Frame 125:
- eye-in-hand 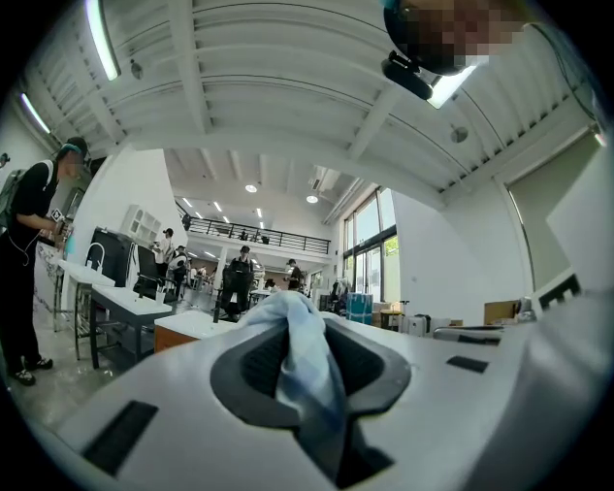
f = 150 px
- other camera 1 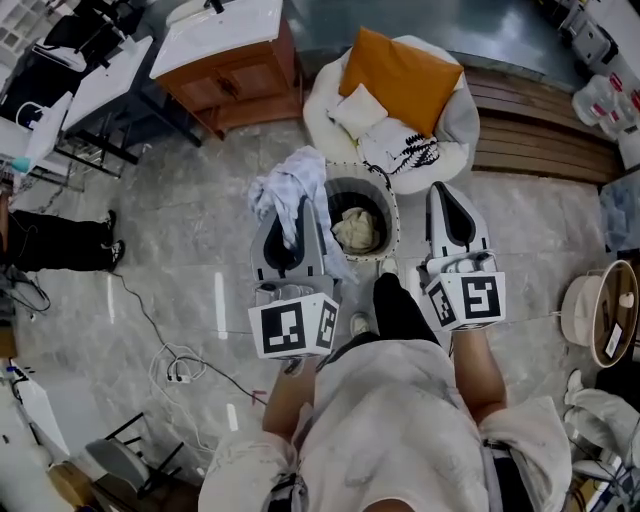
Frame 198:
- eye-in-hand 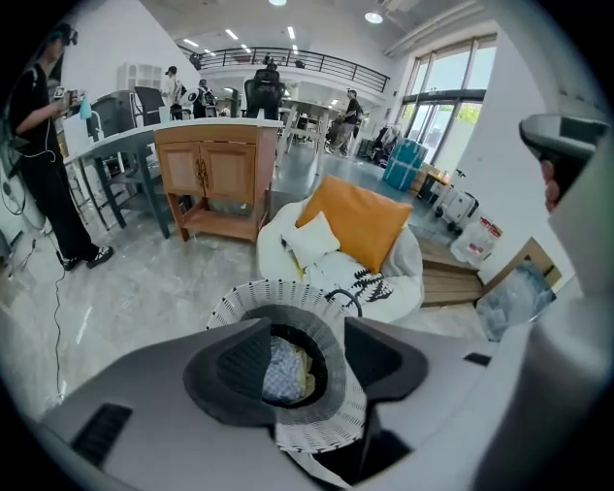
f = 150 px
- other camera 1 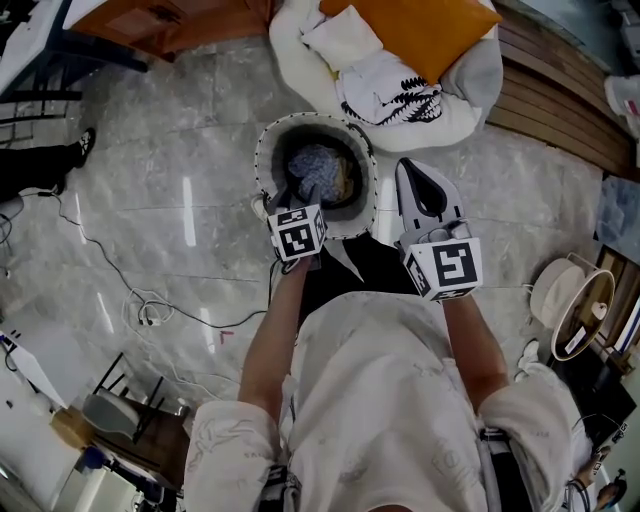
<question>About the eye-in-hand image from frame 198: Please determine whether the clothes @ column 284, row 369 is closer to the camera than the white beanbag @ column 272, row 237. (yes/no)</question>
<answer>yes</answer>
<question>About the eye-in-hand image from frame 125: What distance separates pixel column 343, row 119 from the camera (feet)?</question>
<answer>4.4 feet</answer>
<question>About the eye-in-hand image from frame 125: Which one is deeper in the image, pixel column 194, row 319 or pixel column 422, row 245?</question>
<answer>pixel column 422, row 245</answer>
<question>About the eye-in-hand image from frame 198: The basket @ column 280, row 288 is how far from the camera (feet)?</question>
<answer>1.4 feet</answer>
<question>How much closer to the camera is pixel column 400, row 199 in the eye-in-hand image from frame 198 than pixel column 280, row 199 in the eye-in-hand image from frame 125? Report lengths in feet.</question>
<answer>17.2 feet</answer>
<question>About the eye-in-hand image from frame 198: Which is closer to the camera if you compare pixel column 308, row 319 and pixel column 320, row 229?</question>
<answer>pixel column 308, row 319</answer>
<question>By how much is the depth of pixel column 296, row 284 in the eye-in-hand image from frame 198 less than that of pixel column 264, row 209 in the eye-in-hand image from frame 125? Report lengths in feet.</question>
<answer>21.3 feet</answer>
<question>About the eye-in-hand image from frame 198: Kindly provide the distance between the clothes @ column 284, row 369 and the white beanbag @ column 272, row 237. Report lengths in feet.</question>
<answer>2.0 feet</answer>
